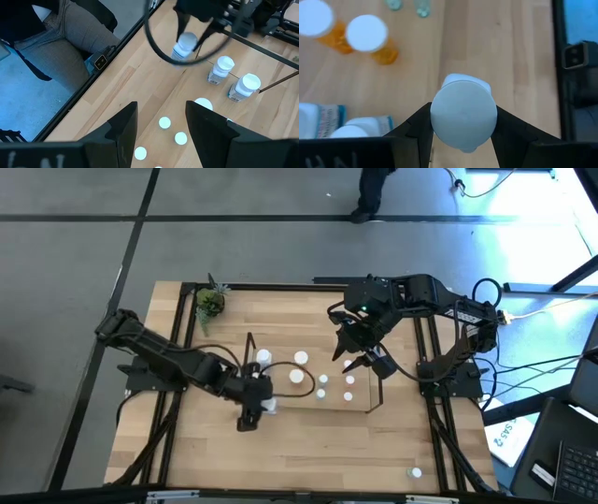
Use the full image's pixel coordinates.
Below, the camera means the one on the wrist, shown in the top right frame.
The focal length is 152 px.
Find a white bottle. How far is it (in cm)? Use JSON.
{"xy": [462, 117], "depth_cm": 8.7}
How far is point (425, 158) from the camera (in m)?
0.07
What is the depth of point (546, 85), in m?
0.30
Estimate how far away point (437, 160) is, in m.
0.26
